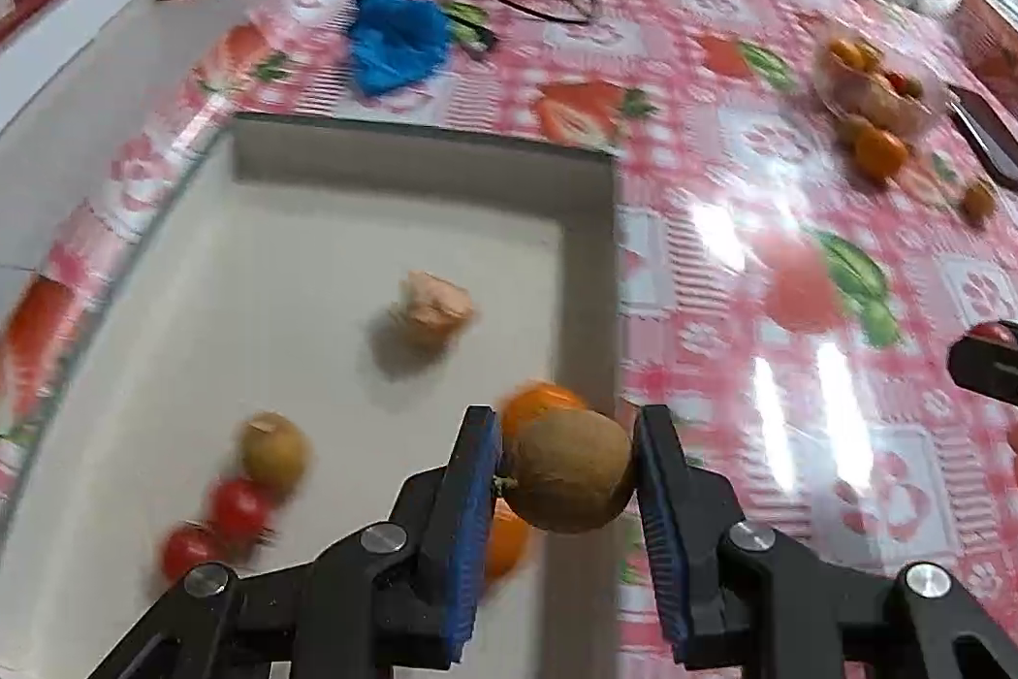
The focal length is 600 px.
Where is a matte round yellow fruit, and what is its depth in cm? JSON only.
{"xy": [570, 464], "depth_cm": 10.2}
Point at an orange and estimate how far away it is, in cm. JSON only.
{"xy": [506, 543], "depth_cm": 16.3}
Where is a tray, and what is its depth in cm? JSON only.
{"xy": [258, 293], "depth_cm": 24.2}
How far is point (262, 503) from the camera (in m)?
0.164
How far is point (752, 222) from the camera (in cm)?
31.7
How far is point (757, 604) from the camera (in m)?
0.065
